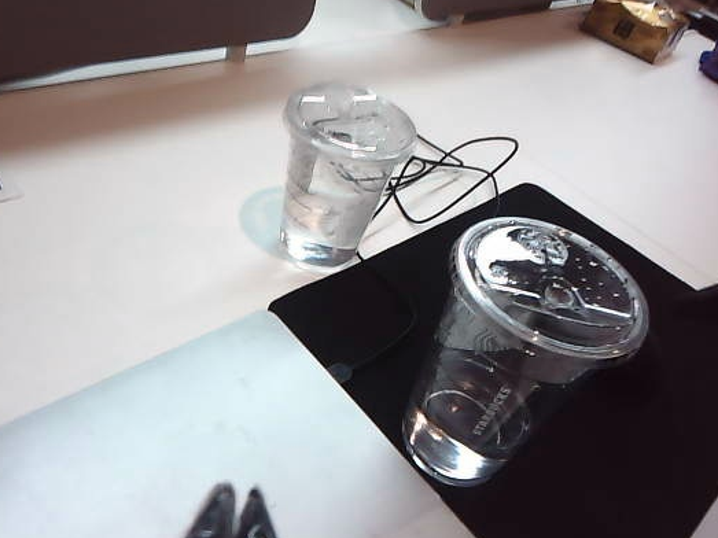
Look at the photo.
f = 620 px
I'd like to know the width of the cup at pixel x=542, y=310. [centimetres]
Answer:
Approx. 8.7 cm
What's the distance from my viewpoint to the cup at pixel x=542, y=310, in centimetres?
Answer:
Approx. 29.7 cm
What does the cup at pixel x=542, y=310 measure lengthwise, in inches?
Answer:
Approx. 5.9 in
